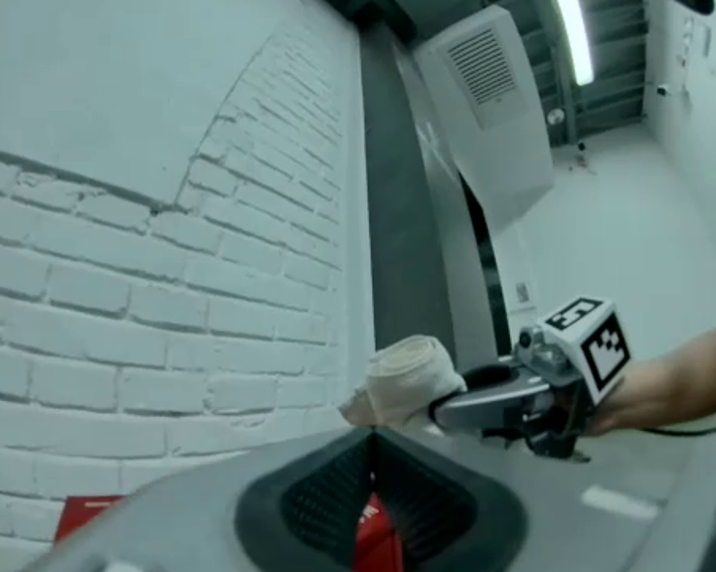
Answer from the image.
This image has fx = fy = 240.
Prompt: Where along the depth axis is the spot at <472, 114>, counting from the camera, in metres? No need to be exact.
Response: 1.70 metres

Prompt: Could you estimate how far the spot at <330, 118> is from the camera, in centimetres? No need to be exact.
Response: 74 centimetres

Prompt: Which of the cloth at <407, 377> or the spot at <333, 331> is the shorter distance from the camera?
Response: the cloth at <407, 377>

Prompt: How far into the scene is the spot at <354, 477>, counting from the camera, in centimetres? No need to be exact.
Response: 8 centimetres

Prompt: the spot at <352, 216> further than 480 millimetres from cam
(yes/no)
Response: yes

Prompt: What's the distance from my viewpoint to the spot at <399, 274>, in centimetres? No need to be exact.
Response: 56 centimetres

